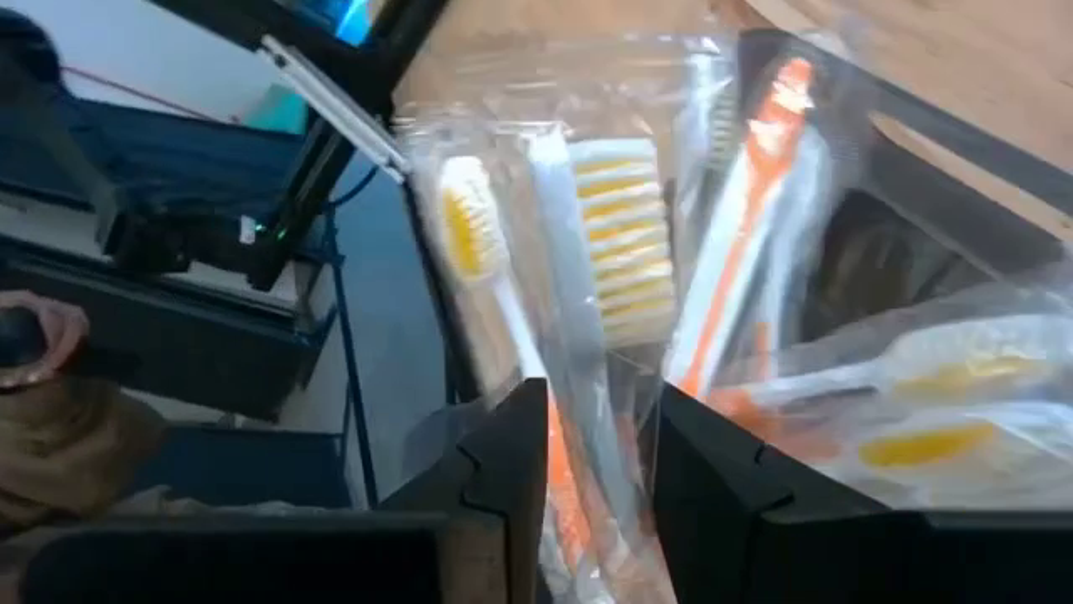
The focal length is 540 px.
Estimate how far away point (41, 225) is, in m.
2.114
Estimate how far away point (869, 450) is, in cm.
9.6
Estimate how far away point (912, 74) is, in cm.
18.5
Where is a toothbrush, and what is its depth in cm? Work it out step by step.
Pixel: (743, 218)
Endpoints: (713, 217), (769, 235)
Size in the image = √((769 − 713)² + (235 − 217)²) = 59 px
True size ≈ 1.3 cm
Depth = focal length × true size / size in the image = 540 × 1.3 / 59 = 11.9 cm
